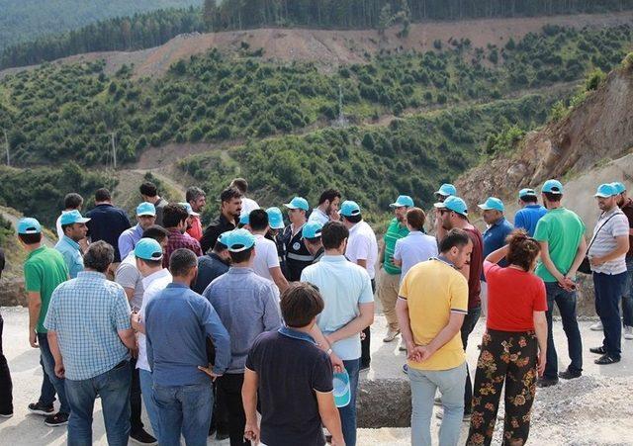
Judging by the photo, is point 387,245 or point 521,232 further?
point 387,245

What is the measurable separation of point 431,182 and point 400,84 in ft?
57.1

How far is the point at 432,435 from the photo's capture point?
20.7ft

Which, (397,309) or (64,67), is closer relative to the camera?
(397,309)

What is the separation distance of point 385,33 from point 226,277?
70773 millimetres

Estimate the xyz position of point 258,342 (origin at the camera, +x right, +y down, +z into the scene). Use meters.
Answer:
(-0.34, 0.70, 3.96)

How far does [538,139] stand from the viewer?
70.5 ft

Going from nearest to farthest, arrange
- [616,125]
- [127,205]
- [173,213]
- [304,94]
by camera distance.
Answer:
[173,213] < [616,125] < [127,205] < [304,94]

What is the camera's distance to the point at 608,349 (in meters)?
7.65

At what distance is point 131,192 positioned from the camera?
47719mm

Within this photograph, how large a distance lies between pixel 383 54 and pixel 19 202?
37.7 m

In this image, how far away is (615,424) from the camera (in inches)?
239

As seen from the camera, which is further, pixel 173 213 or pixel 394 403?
pixel 394 403

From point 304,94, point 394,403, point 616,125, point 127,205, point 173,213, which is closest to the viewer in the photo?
point 173,213

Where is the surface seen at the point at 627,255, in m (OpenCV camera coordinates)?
(3.63, 0.38, 7.89)

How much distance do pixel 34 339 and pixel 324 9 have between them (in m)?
71.0

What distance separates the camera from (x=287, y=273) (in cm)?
757

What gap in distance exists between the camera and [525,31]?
71.7 meters

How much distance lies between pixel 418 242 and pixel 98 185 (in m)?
45.4

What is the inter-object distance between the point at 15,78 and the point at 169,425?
81173 millimetres

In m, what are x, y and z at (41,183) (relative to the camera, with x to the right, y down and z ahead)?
(-20.33, -2.92, 49.97)

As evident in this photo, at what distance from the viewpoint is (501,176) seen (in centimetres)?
2195

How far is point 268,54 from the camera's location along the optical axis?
2514 inches
